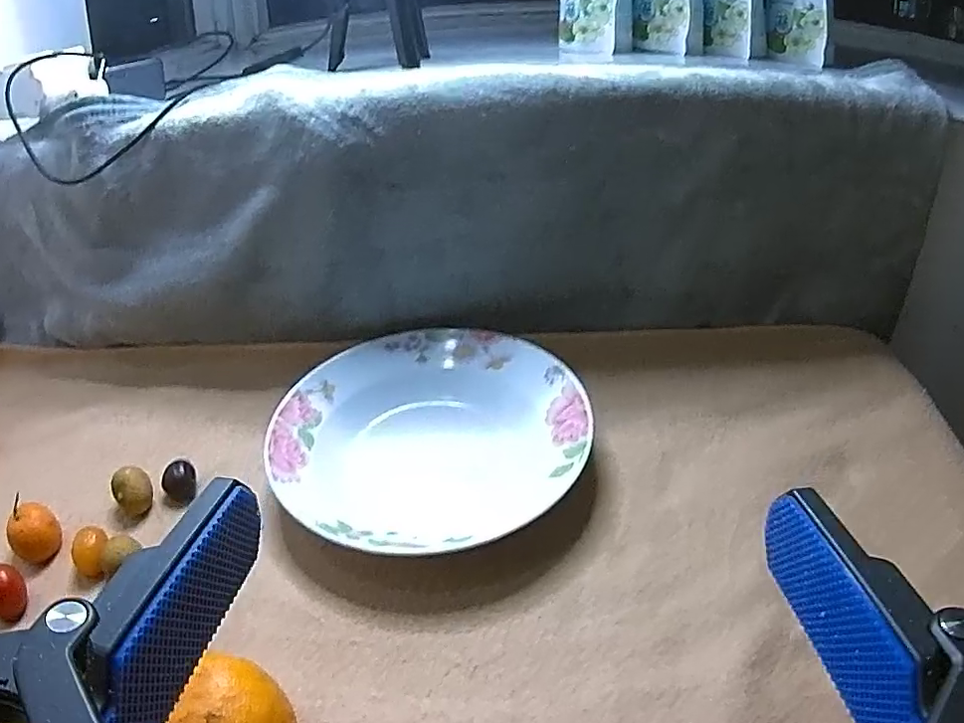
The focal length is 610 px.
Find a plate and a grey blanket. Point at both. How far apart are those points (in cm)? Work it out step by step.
Plate: pixel (423, 443), depth ≈ 34.7 cm
Grey blanket: pixel (505, 196), depth ≈ 36.4 cm
Gap across the image ≈ 15.3 cm
Depth gap = 36.4 - 34.7 = 1.7 cm
Total distance = sqrt(gap across the image^2 + depth gap^2) = sqrt(15.3^2 + 1.7^2) = 15.4 cm
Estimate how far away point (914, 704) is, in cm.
5.3
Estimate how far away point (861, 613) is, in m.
0.071
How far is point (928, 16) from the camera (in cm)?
92.1
